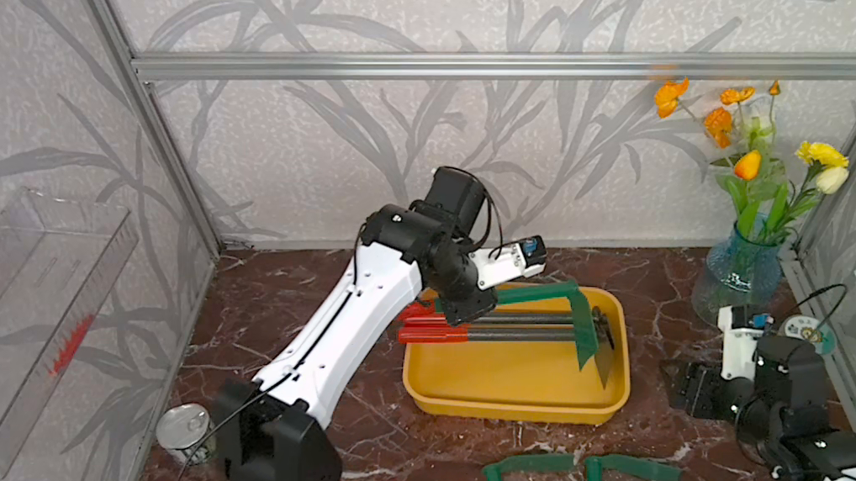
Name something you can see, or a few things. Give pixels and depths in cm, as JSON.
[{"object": "tin can", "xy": [186, 430], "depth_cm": 91.9}, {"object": "artificial flower bouquet", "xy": [767, 198], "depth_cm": 95.8}]
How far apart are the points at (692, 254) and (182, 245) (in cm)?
99.2
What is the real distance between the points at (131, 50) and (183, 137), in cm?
16.6
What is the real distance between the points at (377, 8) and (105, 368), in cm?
67.7
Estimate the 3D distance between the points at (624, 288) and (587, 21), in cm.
48.7
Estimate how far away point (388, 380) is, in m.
1.039
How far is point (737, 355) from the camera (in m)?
0.750
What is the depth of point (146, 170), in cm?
104.7
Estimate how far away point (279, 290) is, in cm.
116.7
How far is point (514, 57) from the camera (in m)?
0.972
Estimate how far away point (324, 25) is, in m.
0.938
